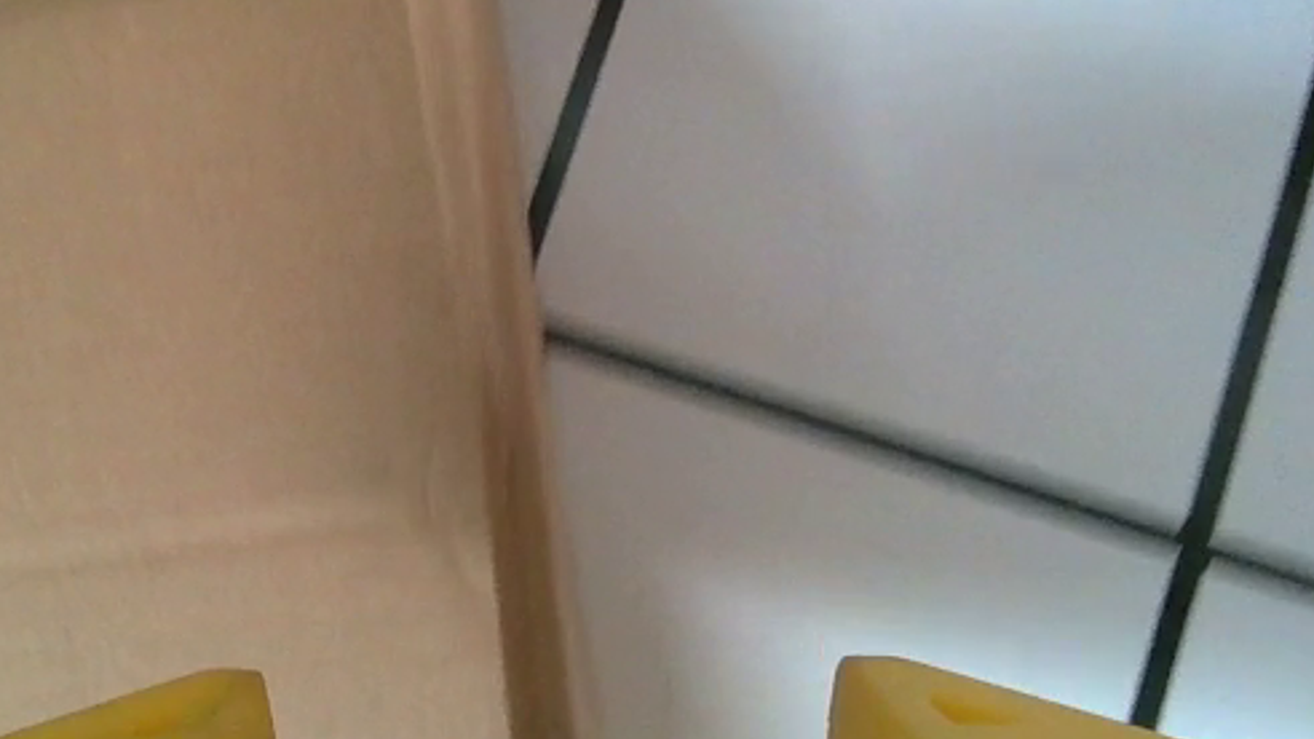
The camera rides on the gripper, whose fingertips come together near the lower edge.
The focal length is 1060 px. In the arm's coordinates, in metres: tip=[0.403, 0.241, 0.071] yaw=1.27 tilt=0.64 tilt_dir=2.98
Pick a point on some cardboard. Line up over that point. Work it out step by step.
Cardboard: at (105, 338)
Spot straight below the gripper: (589, 639)
Offset right in the picture ≈ -0.073 m
Offset up in the picture ≈ 0.046 m
Picture right, in the arm's axes = (cos(yaw), sin(yaw)) = (cos(1.27), sin(1.27)) = (0.296, 0.955)
Picture up, in the arm's axes = (-sin(yaw), cos(yaw)) = (-0.955, 0.296)
Move = offset right · picture right + offset up · picture up = -0.073 · (0.296, 0.955) + 0.046 · (-0.955, 0.296) = (-0.066, -0.056) m
Target = tip + move = (0.403, 0.241) + (-0.066, -0.056) = (0.337, 0.185) m
Distance to move = √((-0.066)² + (-0.056)²) = 0.087 m
Lined up before the move (within 0.02 m)? 0.087 ≥ 0.02, so no
